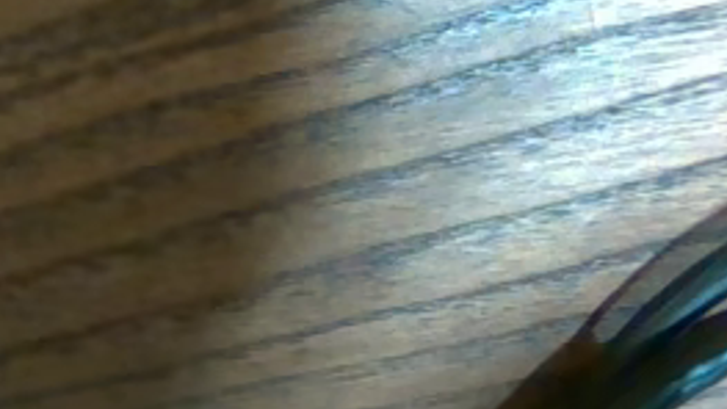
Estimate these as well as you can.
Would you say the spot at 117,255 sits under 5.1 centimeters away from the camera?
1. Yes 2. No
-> 2. No
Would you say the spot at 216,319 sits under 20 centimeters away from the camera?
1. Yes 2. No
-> 1. Yes
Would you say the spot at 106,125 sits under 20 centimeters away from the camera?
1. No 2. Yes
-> 2. Yes
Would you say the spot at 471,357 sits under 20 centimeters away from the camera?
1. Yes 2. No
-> 1. Yes
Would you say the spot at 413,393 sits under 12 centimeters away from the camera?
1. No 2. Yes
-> 2. Yes
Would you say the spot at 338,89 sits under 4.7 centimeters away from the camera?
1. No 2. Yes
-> 1. No
